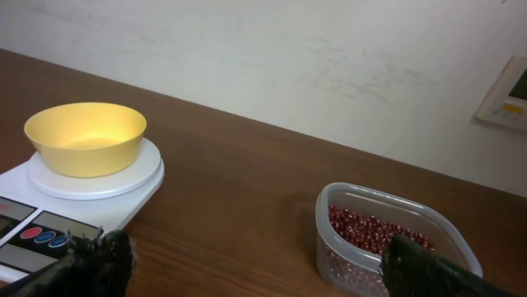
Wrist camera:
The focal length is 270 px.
Vertical direction in the photo, the scale seen at (55, 205) to the bowl seen at (85, 135): up.
Vertical direction in the photo, the bowl seen at (85, 135) to the blue TARE button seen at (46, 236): down.
In image coordinates, the gripper lies on the following side of the blue TARE button: right.
